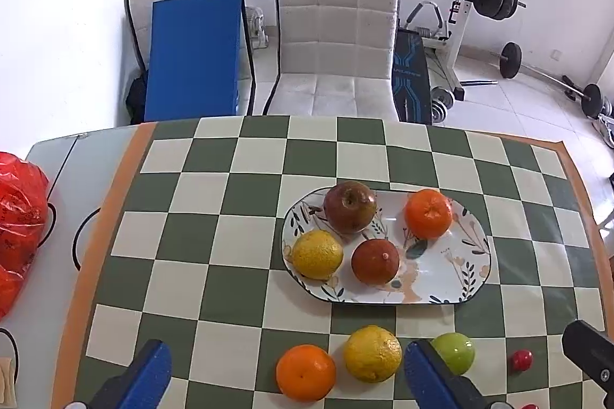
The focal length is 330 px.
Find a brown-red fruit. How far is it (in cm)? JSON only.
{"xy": [375, 260], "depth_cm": 33.4}
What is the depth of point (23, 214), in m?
0.388
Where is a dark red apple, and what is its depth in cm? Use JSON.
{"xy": [350, 207], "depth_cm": 36.1}
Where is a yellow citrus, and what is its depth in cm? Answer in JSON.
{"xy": [318, 254], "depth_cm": 34.1}
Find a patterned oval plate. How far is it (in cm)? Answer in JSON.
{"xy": [453, 273], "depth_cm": 37.5}
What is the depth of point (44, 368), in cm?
35.0
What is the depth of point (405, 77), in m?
1.381
